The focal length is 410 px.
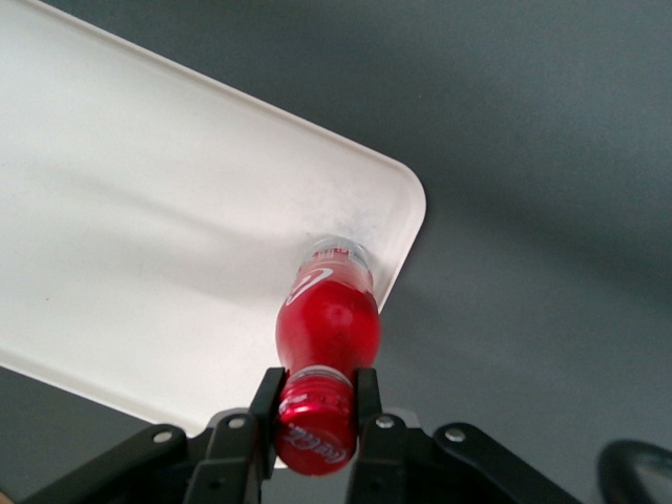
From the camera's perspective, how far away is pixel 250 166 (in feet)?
0.987

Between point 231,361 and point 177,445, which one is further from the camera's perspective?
point 231,361

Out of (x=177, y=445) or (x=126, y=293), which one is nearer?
(x=177, y=445)

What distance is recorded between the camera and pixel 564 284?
0.323m

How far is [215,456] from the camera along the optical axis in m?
0.093

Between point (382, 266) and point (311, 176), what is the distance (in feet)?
0.287

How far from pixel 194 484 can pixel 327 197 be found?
244 millimetres

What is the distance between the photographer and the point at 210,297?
0.317 metres

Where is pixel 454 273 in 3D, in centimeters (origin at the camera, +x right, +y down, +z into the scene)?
(9.0, 1.7, 32.0)

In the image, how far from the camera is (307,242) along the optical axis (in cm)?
31.1

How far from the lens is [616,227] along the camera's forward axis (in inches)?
12.45

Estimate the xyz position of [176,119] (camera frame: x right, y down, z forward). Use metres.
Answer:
(-0.120, -0.098, 0.294)

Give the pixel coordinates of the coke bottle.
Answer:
[324,316]

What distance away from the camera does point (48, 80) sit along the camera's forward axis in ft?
0.943

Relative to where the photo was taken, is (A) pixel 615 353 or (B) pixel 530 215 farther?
(A) pixel 615 353

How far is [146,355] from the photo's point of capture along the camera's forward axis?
0.325 metres

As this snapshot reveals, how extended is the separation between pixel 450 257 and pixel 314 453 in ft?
0.753

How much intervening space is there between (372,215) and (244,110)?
122 mm
